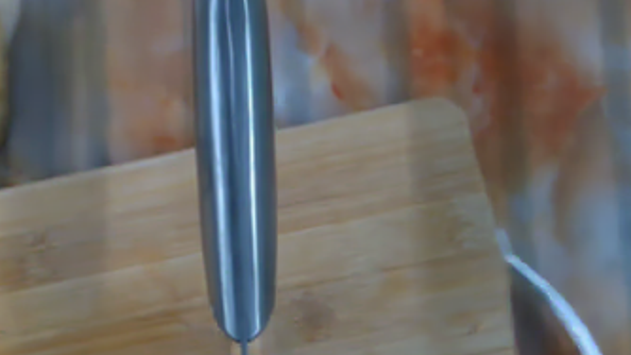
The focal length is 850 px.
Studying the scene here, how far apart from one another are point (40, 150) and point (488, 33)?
181 millimetres

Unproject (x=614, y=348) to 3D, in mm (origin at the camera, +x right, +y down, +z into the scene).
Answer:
(109, 63, 319)

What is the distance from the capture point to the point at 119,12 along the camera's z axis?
1.123ft

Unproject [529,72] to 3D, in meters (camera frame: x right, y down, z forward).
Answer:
(0.082, -0.040, 0.336)

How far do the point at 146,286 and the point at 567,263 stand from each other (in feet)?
0.513

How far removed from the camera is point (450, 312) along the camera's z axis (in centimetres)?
30.5

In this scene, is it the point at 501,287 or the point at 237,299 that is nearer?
the point at 237,299

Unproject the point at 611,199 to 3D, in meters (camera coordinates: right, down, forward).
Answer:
(0.110, 0.008, 0.328)

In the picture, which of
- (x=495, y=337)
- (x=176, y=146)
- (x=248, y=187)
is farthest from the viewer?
(x=176, y=146)

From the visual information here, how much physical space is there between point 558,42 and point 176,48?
0.485 ft

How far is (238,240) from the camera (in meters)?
0.165

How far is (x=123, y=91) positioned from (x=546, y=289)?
17.9cm

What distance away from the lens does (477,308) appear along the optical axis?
0.305 metres

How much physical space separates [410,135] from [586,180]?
0.229 feet

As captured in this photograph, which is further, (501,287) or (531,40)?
(531,40)

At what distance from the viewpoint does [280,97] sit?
1.102 feet

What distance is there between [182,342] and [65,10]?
5.65 inches

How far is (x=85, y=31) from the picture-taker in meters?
0.341

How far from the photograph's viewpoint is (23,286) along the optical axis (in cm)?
30.7

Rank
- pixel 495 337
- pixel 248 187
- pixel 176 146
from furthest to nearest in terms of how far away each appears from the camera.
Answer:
pixel 176 146
pixel 495 337
pixel 248 187

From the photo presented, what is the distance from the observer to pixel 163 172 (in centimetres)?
31.4

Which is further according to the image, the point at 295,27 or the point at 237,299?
the point at 295,27

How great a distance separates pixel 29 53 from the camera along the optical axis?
34.0 centimetres
